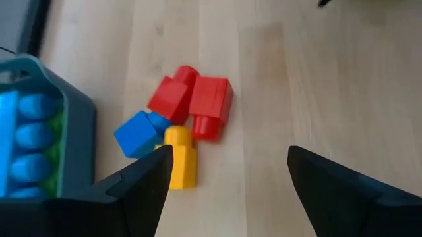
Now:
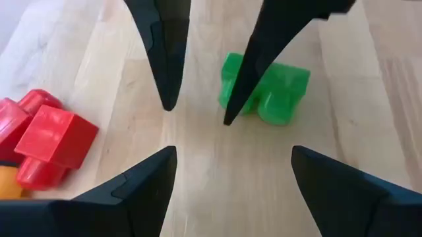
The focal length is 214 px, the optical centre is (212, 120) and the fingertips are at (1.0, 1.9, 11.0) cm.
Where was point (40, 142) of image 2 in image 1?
[206, 103]
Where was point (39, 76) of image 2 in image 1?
[167, 57]
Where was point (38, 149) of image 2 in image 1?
[206, 108]
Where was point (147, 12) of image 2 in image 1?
out of view
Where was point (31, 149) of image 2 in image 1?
[201, 109]
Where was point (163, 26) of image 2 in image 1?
out of view
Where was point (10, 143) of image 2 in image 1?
[180, 108]
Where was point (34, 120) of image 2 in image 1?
[196, 87]
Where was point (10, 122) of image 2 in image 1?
[177, 92]
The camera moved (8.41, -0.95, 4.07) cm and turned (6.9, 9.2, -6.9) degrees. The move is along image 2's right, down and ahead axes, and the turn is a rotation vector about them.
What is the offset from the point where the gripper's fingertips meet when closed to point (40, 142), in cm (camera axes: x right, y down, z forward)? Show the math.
In image 1: (206, 103)
Lens distortion: small
With the camera's turn undone = (206, 103) rotated by (-6.9, -9.2, 6.9) degrees = (172, 126)
Shift in x = 172 - 40 = 132 px
Pixels from centre = 172 - 212 = -40 px
Depth = (focal length × move right - pixels from centre × move ahead) / shift = (214 × 8.41 - (-40) × 4.07) / 132 = (1799.74 - (-162.8)) / 132 = 1962.54 / 132 = 14.9 cm
Right of the camera ≈ -12.2 cm
Down from the camera ≈ 1.5 cm
Offset = (right, down, depth) - fingertips = (-12.2, 1.5, 14.9) - (1.0, 1.9, 11.0) = (-13.2, -0.4, 3.9) cm
Between the fingers? no
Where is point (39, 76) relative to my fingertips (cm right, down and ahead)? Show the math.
In image 1: (167, 57)
Lens distortion: small
With the camera's turn undone = (167, 57) rotated by (-6.9, -9.2, 6.9) degrees = (138, 75)
Shift in x = 138 - 39 = 99 px
Pixels from centre = 138 - 212 = -74 px
Depth = (focal length × move right - pixels from centre × move ahead) / shift = (214 × 8.41 - (-74) × 4.07) / 99 = (1799.74 - (-301.18)) / 99 = 2100.92 / 99 = 21.2 cm
Right of the camera ≈ -17.4 cm
Down from the camera ≈ -4.5 cm
Offset = (right, down, depth) - fingertips = (-17.4, -4.5, 21.2) - (1.0, 1.9, 11.0) = (-18.4, -6.4, 10.2) cm
Between the fingers? no
